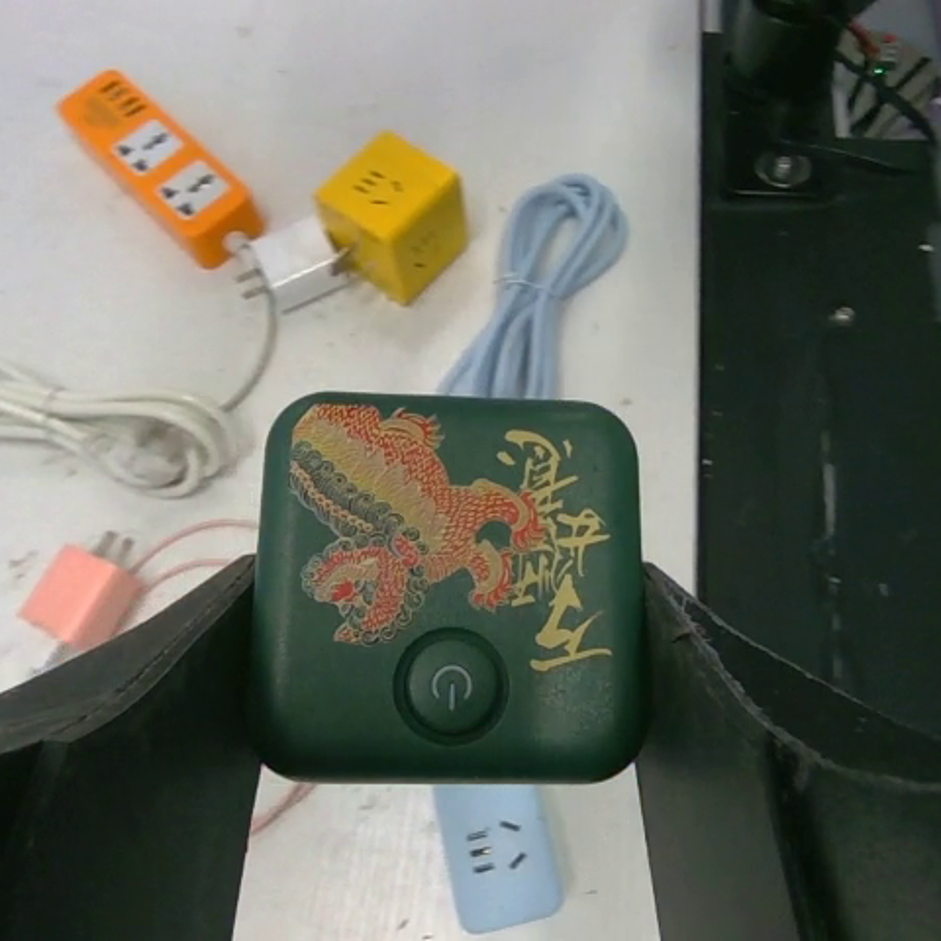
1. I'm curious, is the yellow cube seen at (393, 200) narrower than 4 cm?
No
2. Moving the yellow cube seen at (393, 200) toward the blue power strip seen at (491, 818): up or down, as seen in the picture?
down
